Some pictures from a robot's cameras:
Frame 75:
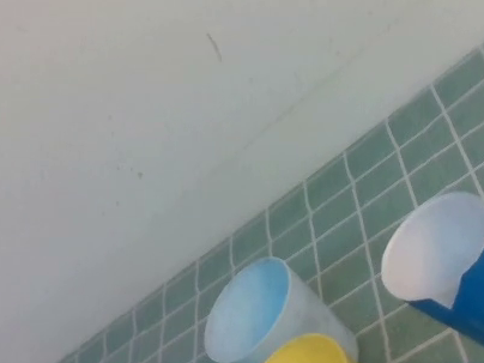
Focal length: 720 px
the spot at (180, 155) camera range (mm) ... 627
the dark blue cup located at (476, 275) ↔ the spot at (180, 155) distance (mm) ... 375
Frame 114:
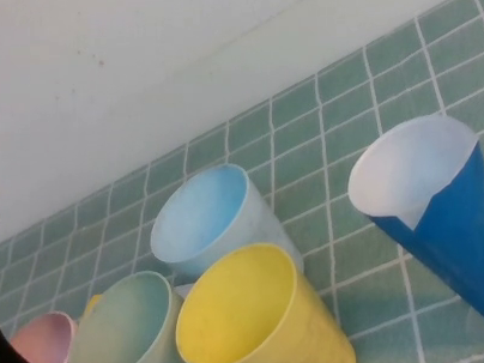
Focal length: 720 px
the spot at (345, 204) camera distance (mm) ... 477
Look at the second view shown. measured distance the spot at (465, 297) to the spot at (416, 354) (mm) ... 58
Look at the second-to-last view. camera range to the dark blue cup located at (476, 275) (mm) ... 287
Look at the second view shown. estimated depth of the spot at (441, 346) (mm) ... 369
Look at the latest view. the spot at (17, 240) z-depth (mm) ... 746
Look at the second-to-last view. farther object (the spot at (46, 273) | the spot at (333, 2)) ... spot at (46, 273)
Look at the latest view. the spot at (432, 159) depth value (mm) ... 315
